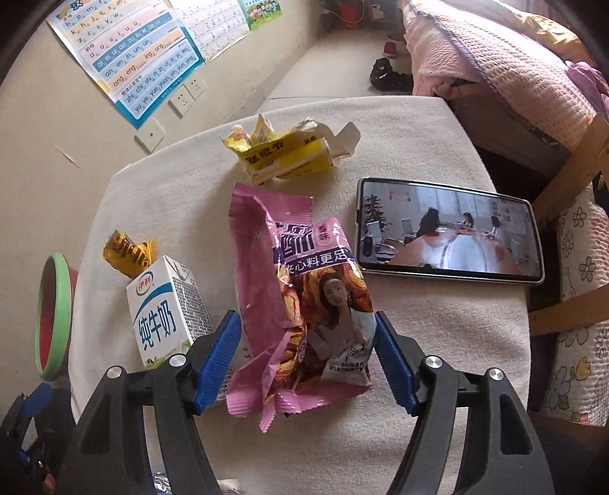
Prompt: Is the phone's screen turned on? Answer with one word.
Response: Yes

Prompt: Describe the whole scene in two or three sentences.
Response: A two-jawed gripper reaches over a small table covered with a pale cloth, where a pink snack bag, a white milk carton, a phone playing a video and some yellow packaging are lying. Educational posters hang on the wall at the upper left. A bed with pink bedding is in the background at the upper right.

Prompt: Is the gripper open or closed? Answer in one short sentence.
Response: The gripper is open, with its two jaws spread apart.

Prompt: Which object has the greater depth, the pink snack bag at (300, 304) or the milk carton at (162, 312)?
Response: milk carton

